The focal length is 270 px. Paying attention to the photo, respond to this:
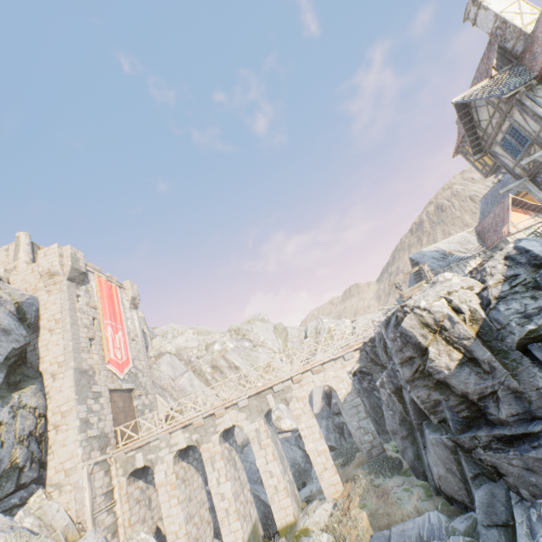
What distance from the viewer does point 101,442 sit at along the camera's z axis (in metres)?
16.6

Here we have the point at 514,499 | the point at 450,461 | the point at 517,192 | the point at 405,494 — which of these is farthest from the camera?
the point at 517,192

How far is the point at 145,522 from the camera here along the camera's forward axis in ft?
54.3

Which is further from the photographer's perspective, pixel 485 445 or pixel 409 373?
pixel 409 373

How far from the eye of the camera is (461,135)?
19.9 meters

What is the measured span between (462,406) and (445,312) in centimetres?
320

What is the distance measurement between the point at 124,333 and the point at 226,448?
517 inches

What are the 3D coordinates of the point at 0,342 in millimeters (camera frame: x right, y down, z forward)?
(-13565, 3588, 13586)

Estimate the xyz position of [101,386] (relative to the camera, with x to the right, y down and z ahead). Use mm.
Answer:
(-11582, 7885, 18484)

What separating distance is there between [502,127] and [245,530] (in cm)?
2641

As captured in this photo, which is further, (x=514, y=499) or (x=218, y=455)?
(x=218, y=455)

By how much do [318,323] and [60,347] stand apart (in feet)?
105

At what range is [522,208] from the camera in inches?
958

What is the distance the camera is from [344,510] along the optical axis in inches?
526

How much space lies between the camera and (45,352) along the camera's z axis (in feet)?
57.4

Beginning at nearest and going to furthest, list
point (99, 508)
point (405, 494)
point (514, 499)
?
point (514, 499) < point (405, 494) < point (99, 508)

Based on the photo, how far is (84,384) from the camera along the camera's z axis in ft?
56.2

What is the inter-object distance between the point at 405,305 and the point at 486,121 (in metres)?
13.3

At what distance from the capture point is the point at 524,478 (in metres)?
7.44

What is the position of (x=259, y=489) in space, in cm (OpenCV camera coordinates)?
(-89, 1704, 2109)

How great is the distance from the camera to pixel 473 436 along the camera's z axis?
8477mm

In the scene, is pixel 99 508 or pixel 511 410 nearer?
pixel 511 410

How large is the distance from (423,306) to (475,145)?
13679mm
